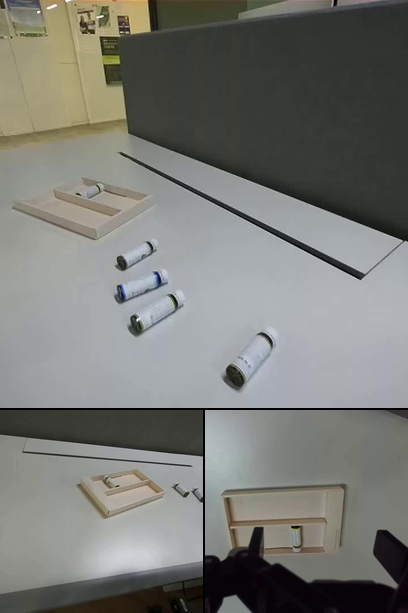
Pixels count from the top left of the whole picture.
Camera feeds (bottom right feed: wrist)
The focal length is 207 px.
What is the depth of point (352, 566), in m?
0.60
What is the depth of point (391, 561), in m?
0.14
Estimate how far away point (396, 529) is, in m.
0.55
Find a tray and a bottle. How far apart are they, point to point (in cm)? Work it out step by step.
Tray: at (335, 520), depth ~ 50.9 cm
Bottle: at (296, 537), depth ~ 53.2 cm
Gap across the image ~ 10.4 cm
Depth gap = 53.2 - 50.9 = 2.3 cm
Straight-line distance = sqrt(gap across the image**2 + depth gap**2) = sqrt(10.4**2 + 2.3**2) = 10.7 cm
